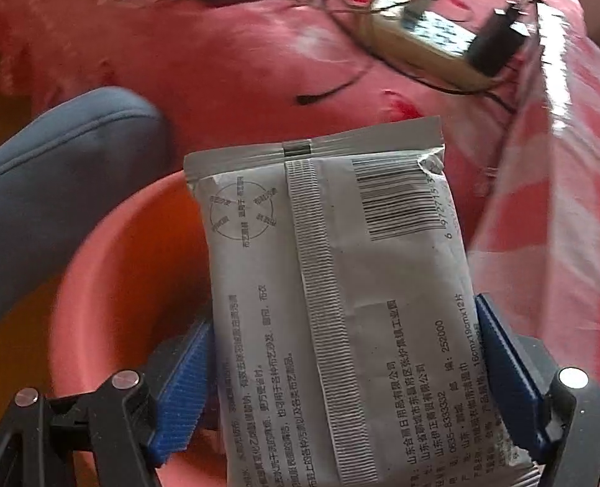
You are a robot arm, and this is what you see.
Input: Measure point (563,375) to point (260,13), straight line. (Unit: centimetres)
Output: 37.9 cm
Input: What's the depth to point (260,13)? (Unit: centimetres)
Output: 32.7 cm
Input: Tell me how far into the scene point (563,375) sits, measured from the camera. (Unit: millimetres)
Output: 67 mm
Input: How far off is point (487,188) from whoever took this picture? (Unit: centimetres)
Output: 28.6 cm
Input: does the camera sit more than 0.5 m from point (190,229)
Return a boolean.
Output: false
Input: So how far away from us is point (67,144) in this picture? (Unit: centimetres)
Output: 23.0 cm
